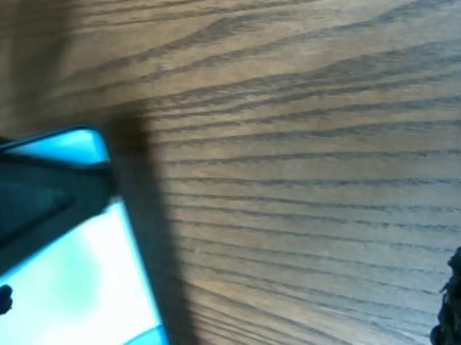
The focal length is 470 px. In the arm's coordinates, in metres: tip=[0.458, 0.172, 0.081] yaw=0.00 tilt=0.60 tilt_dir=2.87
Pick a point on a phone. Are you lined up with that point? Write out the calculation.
Phone: pixel (90, 282)
Where the gripper would land, going straight down: (359, 162)
Gap right in the image ≈ -0.105 m
Gap up in the image ≈ -0.068 m
Image right, in the arm's axes = (cos(yaw), sin(yaw)) = (cos(0.00), sin(0.00)) = (1.000, 0.000)
Image up, in the arm's axes = (-sin(yaw), cos(yaw)) = (0.000, 1.000)
Move = gap right · image right + gap up · image up = -0.105 · (1.000, 0.000) + (-0.068) · (0.000, 1.000) = (-0.105, -0.068) m
Target = tip + move = (0.458, 0.172) + (-0.105, -0.068) = (0.353, 0.104) m
Distance to move = √((-0.105)² + (-0.068)²) = 0.125 m
Lined up (within 0.02 m)? 0.125 ≥ 0.02, so no
